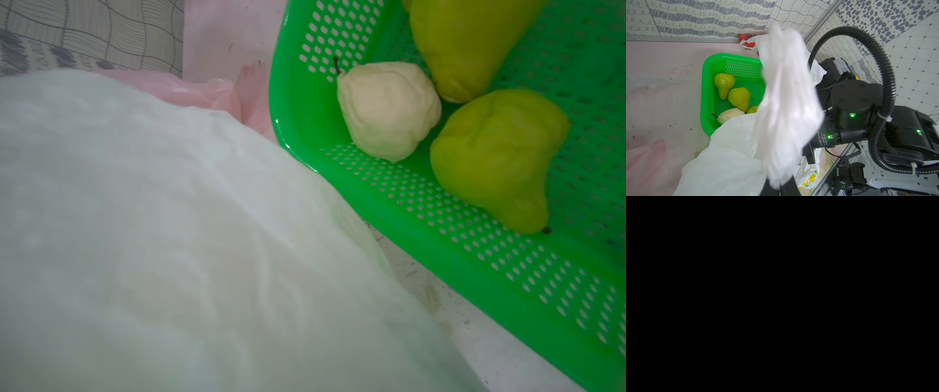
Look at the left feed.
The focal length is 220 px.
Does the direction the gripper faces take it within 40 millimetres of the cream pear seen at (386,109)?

no

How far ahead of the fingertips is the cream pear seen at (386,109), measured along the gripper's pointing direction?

10.3 centimetres

